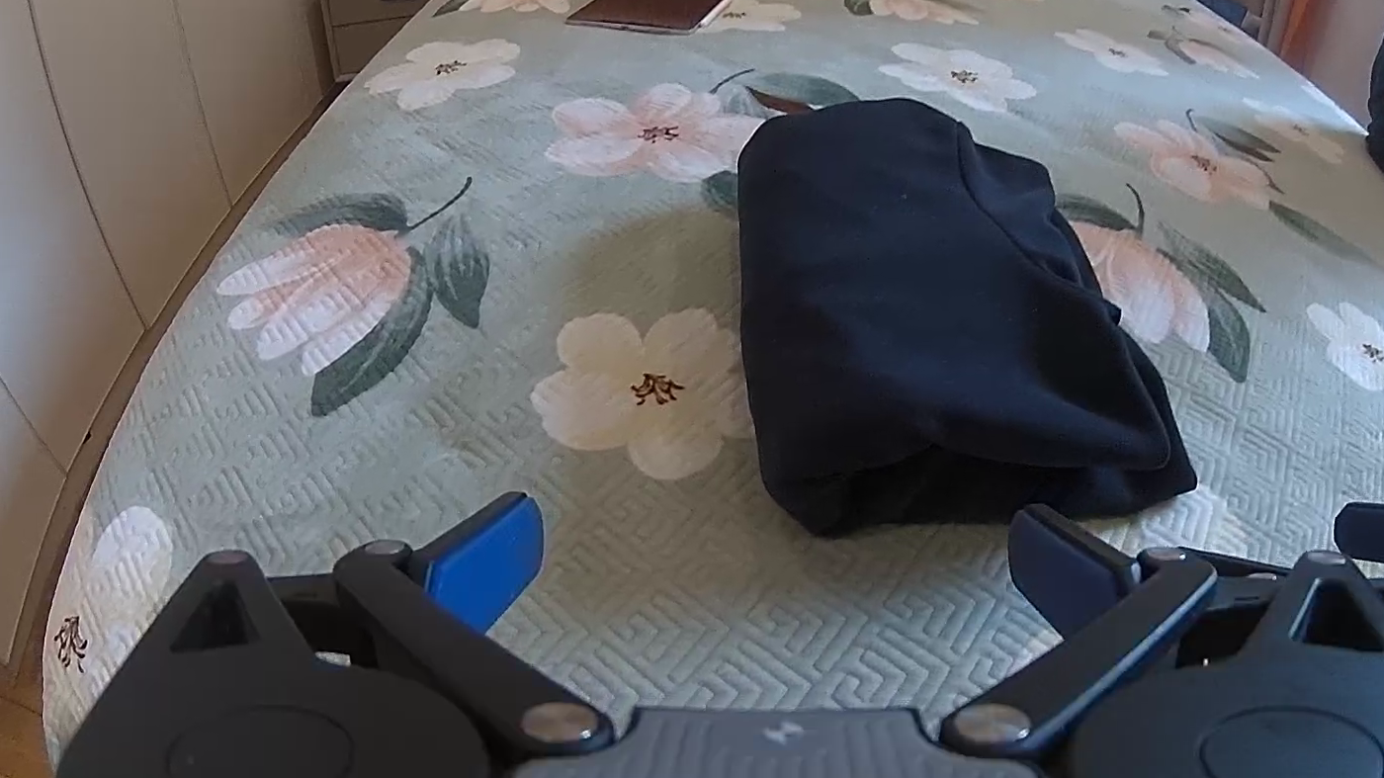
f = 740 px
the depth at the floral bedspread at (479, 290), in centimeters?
Approximately 45.0 centimeters.
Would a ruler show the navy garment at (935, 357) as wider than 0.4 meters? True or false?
False.
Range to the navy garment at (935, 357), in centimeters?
It's roughly 32.7 centimeters from the lens.
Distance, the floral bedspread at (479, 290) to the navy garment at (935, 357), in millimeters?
Somewhere around 297 millimeters.
